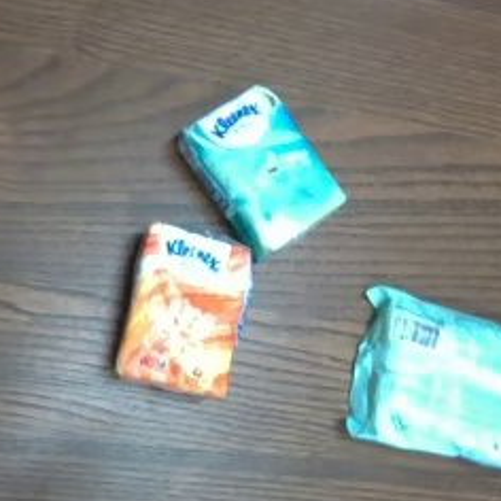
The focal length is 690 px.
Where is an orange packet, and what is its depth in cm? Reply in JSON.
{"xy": [192, 289], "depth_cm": 31.9}
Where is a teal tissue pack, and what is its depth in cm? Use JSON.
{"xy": [247, 151], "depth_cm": 33.8}
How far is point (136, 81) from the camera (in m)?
0.359
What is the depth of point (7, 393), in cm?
32.5
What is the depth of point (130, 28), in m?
0.362
